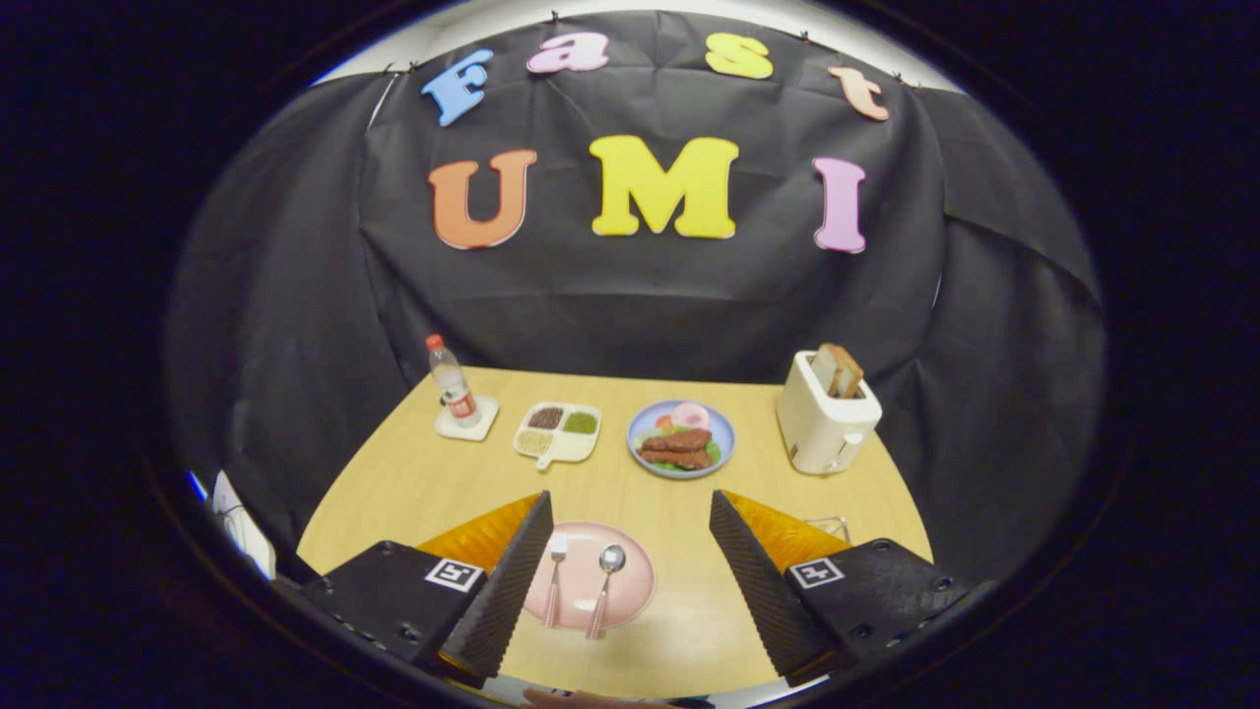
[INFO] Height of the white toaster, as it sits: 16.6 cm
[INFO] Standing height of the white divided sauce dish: 1.5 cm
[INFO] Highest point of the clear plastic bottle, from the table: 22.0 cm
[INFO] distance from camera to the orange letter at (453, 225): 66.7 cm
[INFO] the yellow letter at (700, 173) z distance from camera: 61.9 cm
